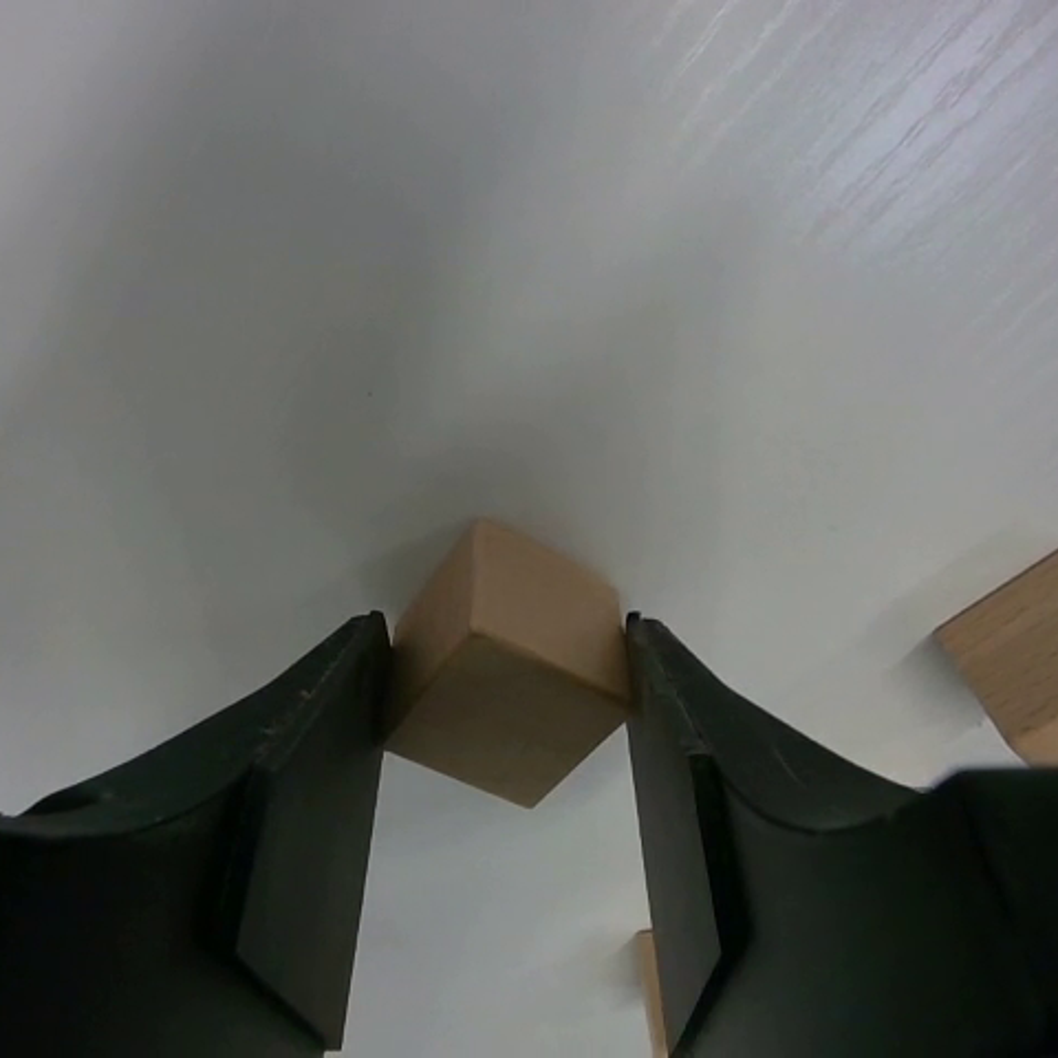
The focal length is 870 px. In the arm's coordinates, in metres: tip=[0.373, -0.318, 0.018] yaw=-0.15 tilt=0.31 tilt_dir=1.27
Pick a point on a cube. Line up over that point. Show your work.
Cube: at (508, 649)
Where the gripper would land: (504, 637)
Offset right in the image ≈ 0.001 m
Offset up in the image ≈ 0.016 m
Image right, in the arm's axes = (cos(yaw), sin(yaw)) = (cos(-0.15), sin(-0.15)) = (0.989, -0.149)
Image up, in the arm's axes = (-sin(yaw), cos(yaw)) = (0.149, 0.989)
Move = offset right · image right + offset up · image up = 0.001 · (0.989, -0.149) + 0.016 · (0.149, 0.989) = (0.003, 0.016) m
New position = tip + move = (0.373, -0.318) + (0.003, 0.016) = (0.376, -0.302) m
Distance to move = √(0.003² + 0.016²) = 0.016 m
Lined up to begin with (within 0.02 m)? 0.016 < 0.02, so yes
